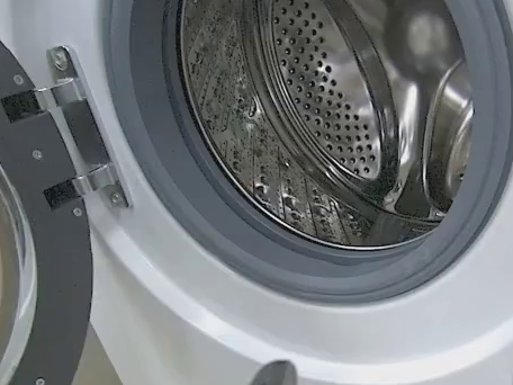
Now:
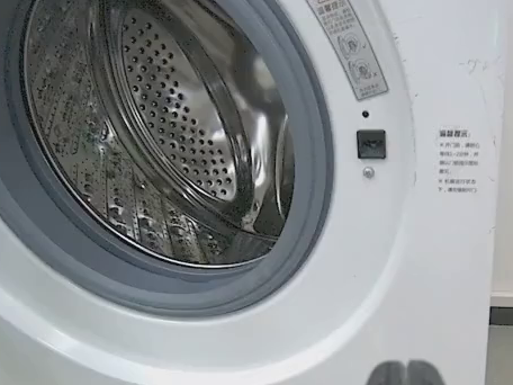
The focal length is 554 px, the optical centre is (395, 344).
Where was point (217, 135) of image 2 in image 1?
[363, 109]
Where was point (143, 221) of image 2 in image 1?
[287, 200]
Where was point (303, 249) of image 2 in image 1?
[472, 229]
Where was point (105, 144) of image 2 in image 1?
[252, 121]
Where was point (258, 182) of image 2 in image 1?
[403, 160]
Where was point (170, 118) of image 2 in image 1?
[316, 93]
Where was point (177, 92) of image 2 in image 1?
[324, 65]
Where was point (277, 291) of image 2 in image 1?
[438, 276]
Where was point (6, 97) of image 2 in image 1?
[164, 67]
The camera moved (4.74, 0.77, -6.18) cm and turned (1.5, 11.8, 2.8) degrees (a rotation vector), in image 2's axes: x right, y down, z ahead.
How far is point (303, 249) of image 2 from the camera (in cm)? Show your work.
Same point in image 1: (472, 229)
Lens distortion: small
Without the rotation = (472, 229) rotated by (-1.5, -11.8, -2.8) degrees = (352, 244)
Shift in x = 352 - 303 = 49 px
Pixels from centre = 352 - 395 = -43 px
Depth = (focal length * move right - pixels from centre * move ahead) / shift = (554 * 4.74 - (-43) * (-6.18)) / 49 = (2625.96 - 265.74) / 49 = 2360.22 / 49 = 48.2 cm
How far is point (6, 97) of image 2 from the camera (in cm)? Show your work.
Same point in image 1: (164, 67)
Lens distortion: too large to triangulate
Depth: about 49.0 cm
